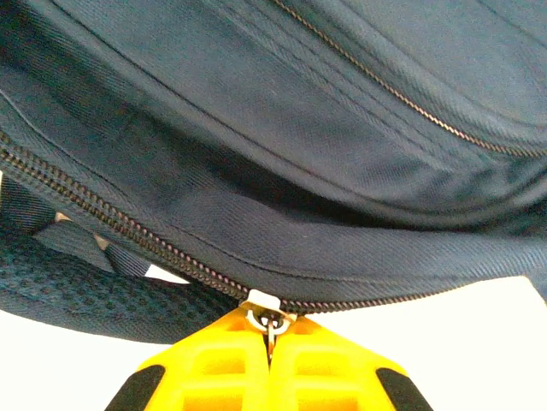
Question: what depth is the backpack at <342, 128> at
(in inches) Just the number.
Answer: 4.9

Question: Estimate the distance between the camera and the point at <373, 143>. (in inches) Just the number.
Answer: 5.0

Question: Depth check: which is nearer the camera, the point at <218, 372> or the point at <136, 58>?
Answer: point at <218, 372>

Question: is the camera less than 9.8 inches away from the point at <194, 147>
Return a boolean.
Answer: true

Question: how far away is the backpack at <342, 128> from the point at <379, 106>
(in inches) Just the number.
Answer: 0.6

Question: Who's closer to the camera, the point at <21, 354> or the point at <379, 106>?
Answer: point at <379, 106>

